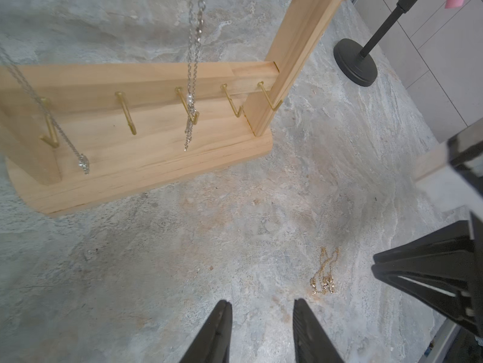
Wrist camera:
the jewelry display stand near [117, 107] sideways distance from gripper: 10 centimeters left.
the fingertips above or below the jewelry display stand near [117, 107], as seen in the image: Below.
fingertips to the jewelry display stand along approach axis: 9 centimeters.
